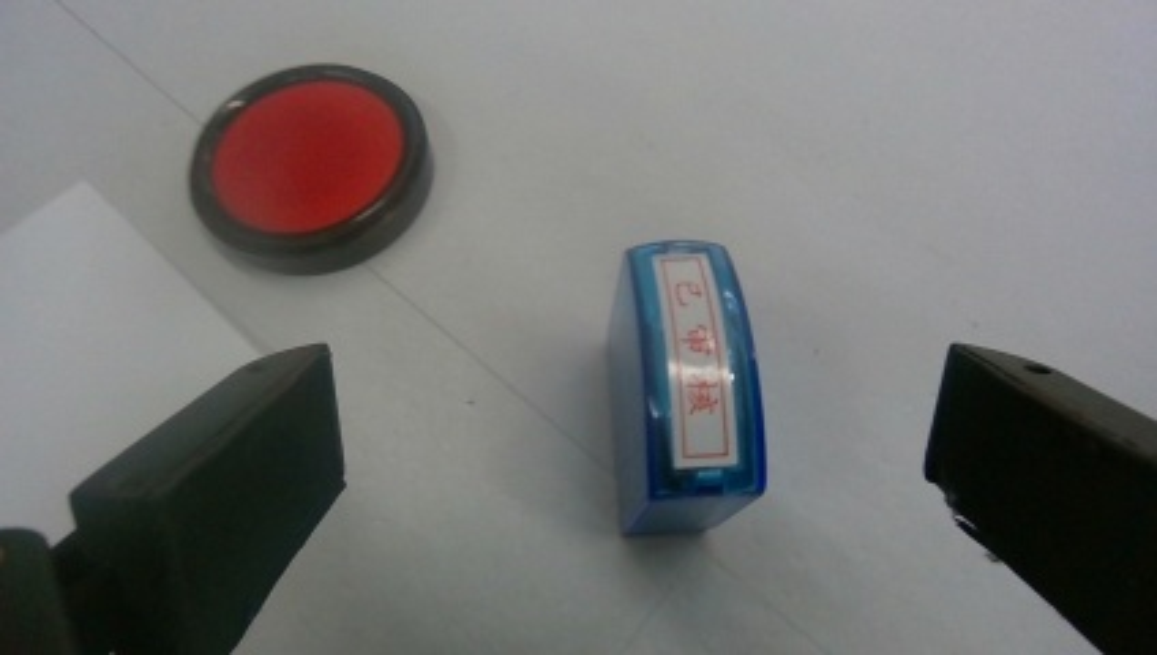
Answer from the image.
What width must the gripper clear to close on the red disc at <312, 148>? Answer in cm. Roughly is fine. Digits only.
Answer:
6
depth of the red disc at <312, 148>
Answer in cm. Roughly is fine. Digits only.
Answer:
17
